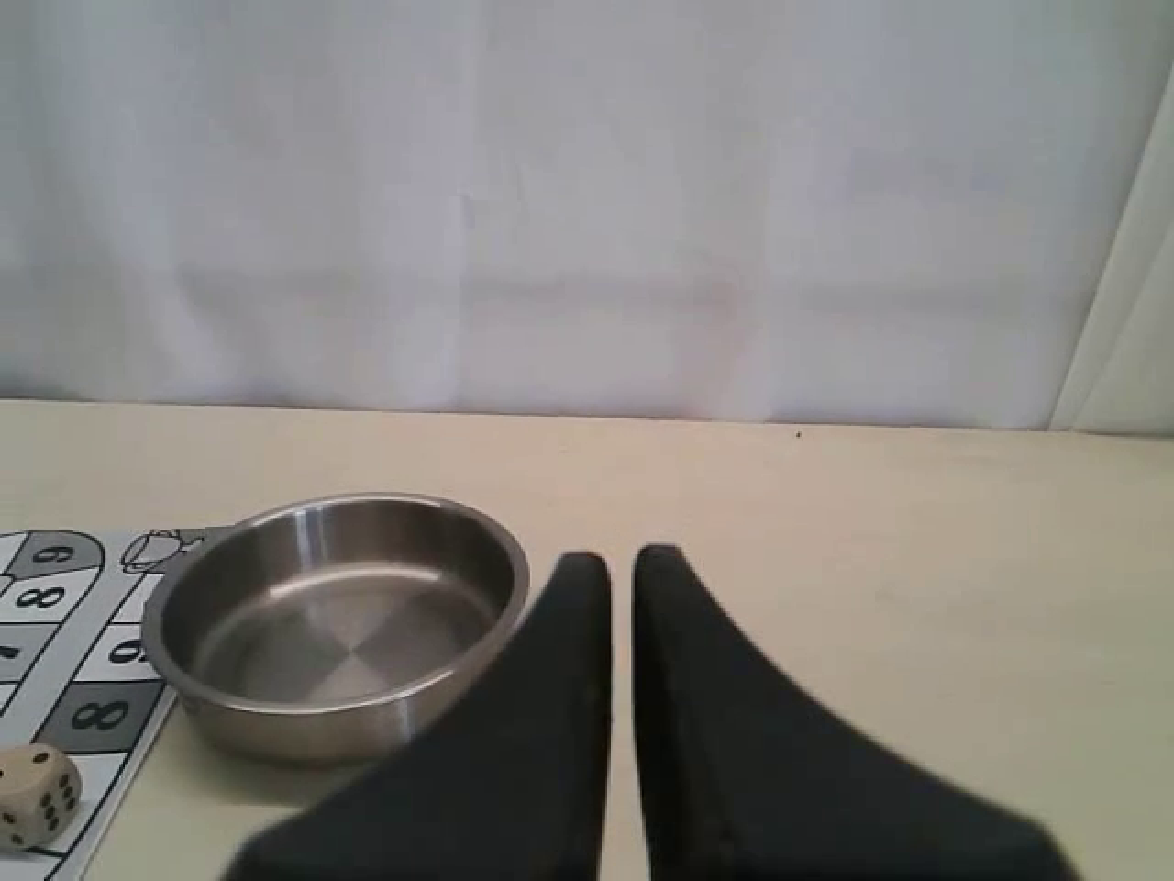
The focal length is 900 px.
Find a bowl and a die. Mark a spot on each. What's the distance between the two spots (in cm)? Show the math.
Bowl: pixel (331, 718), depth ~ 36.7 cm
Die: pixel (33, 795), depth ~ 35.0 cm
Offset in the image plane ~ 11.2 cm
Depth offset = 36.7 - 35.0 = 1.7 cm
Distance = sqrt(offset in the image plane**2 + depth offset**2) = sqrt(11.2**2 + 1.7**2) = 11.3 cm
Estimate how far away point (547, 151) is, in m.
0.635
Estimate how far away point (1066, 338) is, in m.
0.690
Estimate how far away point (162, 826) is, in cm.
36.8
